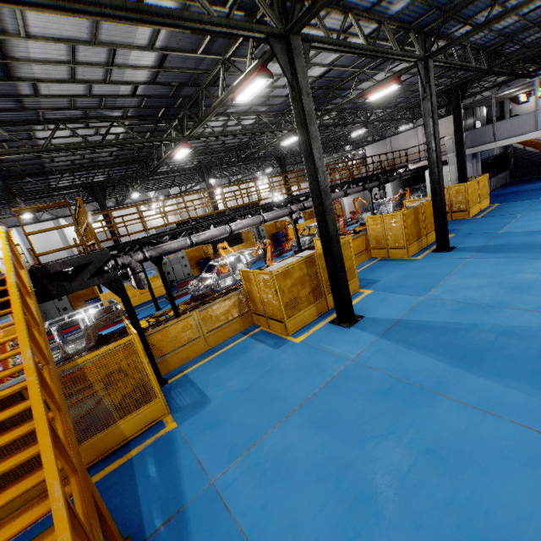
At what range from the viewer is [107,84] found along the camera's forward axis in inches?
342

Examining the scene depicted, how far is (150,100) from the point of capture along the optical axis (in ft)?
35.0

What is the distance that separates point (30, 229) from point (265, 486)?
33.6 metres

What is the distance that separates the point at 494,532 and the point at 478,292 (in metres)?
6.94

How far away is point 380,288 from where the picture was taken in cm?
1054

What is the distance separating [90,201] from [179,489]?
997 inches

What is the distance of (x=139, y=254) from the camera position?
1062 centimetres

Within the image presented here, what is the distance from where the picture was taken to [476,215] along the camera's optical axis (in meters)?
17.8

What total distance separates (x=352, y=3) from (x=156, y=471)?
42.7 ft

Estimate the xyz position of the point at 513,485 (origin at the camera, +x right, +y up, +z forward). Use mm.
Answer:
(3188, -2822, 3549)

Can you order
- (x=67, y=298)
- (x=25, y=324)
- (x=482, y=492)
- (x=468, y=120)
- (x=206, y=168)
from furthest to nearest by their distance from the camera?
(x=468, y=120) > (x=206, y=168) > (x=67, y=298) > (x=25, y=324) > (x=482, y=492)

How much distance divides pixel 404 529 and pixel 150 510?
390cm

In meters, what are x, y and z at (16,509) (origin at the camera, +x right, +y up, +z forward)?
(-4.76, -4.48, 5.07)

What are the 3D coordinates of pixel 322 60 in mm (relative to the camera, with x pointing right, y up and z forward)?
(2150, 8688, 11188)

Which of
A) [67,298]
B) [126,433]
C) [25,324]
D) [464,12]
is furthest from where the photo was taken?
[67,298]

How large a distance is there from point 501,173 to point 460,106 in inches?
559

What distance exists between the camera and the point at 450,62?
12.3 metres

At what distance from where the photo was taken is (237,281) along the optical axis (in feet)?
50.2

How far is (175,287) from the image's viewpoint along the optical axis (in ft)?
65.7

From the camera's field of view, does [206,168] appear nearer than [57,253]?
Yes

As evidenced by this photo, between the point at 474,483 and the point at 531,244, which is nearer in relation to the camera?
the point at 474,483

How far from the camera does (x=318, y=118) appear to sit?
1570 cm

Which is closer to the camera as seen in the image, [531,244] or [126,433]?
[126,433]
